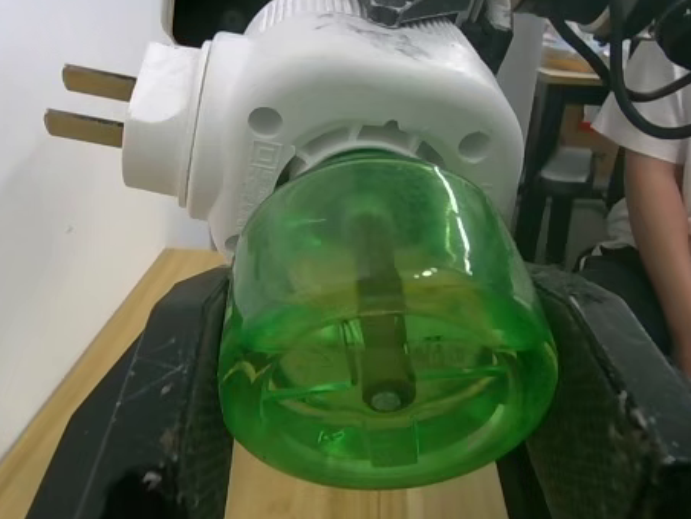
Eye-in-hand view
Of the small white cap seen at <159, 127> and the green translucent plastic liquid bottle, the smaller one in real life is the small white cap.
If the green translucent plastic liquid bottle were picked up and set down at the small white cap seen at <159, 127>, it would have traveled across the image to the left.
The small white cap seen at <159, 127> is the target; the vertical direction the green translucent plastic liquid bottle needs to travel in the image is up.
